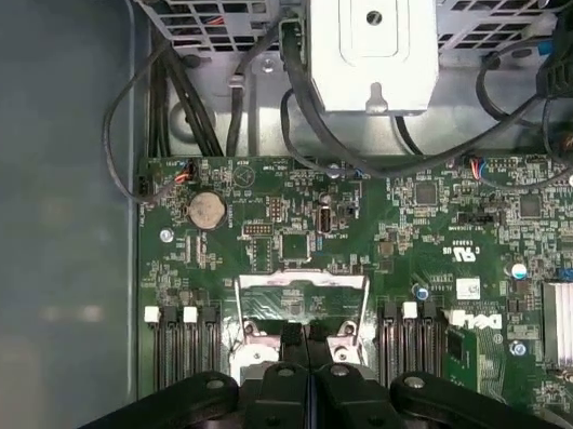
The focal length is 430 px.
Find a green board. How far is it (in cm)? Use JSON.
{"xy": [435, 231], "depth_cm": 23.9}
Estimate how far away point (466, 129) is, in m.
0.25
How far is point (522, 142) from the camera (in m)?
0.25
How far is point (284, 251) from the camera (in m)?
0.24
